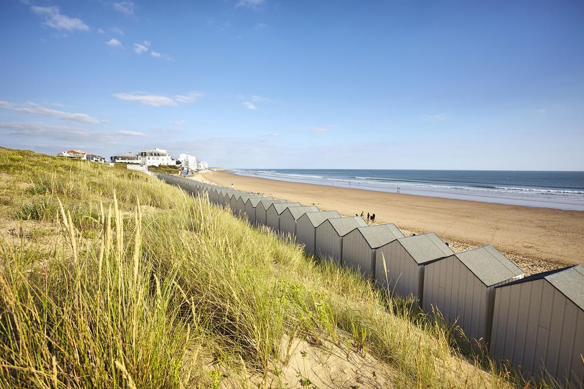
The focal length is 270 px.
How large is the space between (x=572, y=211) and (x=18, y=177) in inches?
1563

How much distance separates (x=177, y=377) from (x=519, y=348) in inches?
213

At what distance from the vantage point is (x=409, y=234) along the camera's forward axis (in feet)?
50.8

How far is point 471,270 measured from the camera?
5086 millimetres

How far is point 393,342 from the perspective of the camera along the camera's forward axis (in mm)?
3400

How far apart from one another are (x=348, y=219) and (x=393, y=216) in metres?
14.5

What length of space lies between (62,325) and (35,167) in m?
14.6

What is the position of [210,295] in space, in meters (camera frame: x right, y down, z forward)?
(-1.01, 1.25, 3.28)

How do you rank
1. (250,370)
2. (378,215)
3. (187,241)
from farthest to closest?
(378,215) → (187,241) → (250,370)

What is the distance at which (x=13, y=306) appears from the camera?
1.74 m

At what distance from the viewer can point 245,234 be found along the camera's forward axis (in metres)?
6.49

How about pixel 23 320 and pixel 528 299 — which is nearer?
pixel 23 320

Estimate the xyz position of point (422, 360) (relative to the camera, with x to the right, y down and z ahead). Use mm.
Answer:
(1410, 1802, 2891)

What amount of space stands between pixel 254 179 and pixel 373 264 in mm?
70971

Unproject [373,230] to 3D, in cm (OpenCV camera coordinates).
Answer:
(236, 104, 771)

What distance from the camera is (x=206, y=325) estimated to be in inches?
123

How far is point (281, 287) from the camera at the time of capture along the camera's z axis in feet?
12.0

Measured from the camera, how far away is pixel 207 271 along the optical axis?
3381 mm

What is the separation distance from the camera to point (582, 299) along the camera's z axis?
3832 millimetres

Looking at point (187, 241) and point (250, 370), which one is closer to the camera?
point (250, 370)

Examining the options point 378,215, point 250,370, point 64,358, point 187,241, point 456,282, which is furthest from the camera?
point 378,215

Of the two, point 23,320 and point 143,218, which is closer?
point 23,320

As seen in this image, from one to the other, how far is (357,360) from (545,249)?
53.4 feet
